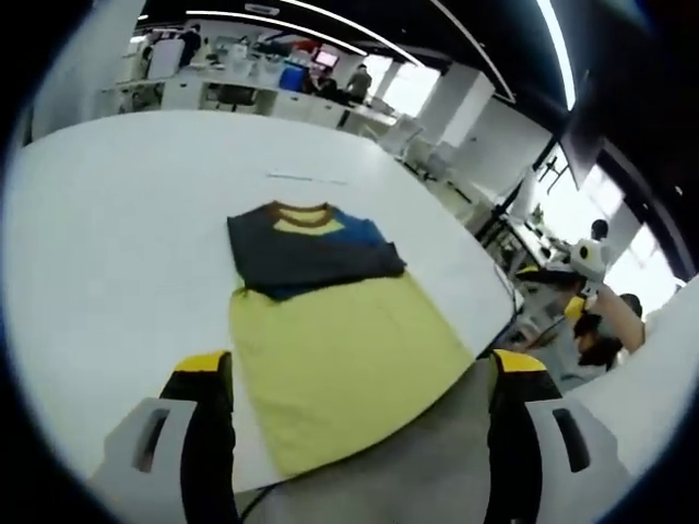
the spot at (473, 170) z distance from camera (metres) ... 4.24
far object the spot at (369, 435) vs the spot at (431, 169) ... spot at (431, 169)
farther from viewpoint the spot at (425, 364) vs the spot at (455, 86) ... spot at (455, 86)
